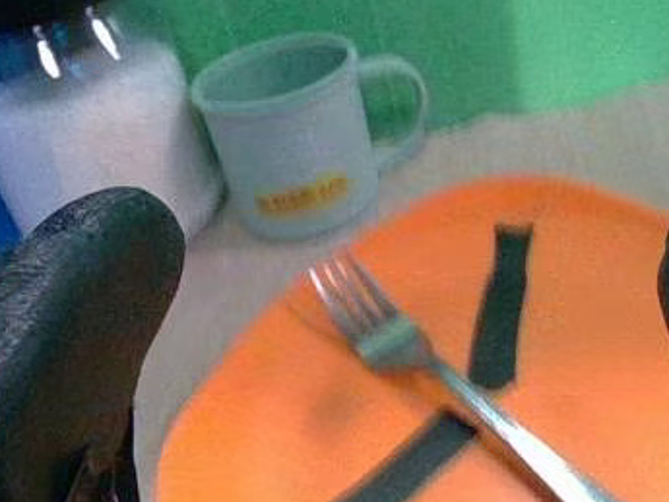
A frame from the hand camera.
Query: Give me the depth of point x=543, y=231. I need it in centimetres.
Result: 35.0 centimetres
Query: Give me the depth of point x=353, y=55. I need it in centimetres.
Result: 38.0 centimetres
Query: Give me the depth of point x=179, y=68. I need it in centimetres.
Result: 40.2 centimetres
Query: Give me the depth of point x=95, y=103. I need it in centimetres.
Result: 36.1 centimetres
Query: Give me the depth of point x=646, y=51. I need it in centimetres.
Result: 43.9 centimetres
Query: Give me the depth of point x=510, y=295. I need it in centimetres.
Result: 32.4 centimetres
